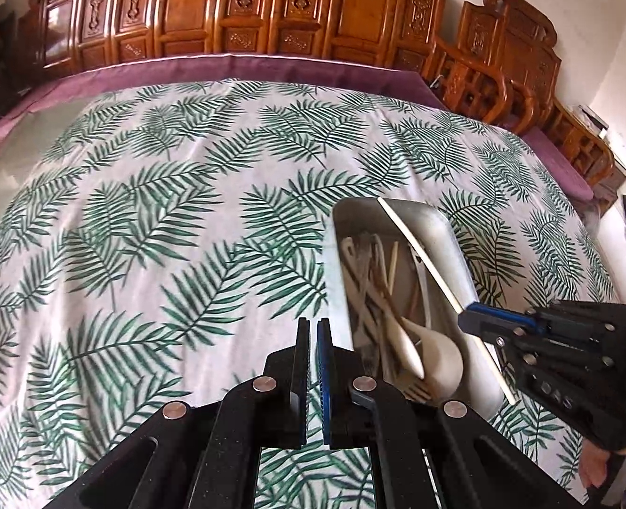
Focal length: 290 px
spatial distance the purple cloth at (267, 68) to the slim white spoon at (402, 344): 946mm
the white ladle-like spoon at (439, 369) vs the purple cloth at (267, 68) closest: the white ladle-like spoon
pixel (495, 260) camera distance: 323mm
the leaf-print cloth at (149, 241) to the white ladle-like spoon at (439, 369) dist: 292mm
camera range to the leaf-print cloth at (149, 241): 261mm
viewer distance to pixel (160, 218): 279mm
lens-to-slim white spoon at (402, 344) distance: 205mm
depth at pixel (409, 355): 197mm
